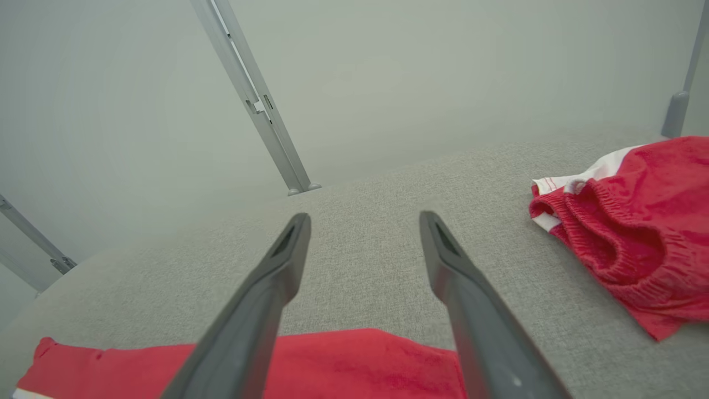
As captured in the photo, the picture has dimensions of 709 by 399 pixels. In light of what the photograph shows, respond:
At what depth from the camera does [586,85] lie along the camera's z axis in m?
0.62

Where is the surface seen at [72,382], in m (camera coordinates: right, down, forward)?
(-0.251, 0.164, 0.224)

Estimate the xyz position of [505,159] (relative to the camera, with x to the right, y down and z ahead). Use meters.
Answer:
(0.203, -0.051, 0.365)

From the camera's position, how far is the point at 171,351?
0.25 m

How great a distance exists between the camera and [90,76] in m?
0.68

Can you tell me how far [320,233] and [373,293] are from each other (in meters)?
0.12

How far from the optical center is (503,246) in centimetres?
24.0

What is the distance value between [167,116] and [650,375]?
3.092 ft

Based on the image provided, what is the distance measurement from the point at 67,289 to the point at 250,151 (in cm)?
47.7

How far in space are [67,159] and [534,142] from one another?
122.3 cm

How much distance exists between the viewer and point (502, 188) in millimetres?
309

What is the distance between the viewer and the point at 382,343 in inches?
7.21

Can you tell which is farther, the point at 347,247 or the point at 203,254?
the point at 203,254

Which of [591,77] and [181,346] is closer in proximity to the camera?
[181,346]

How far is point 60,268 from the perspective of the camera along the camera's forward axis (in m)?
1.03

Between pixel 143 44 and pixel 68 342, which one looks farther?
pixel 143 44

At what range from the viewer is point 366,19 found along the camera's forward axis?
58.3 centimetres

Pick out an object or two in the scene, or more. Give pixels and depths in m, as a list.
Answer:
- red cloth (332, 360): 0.188 m
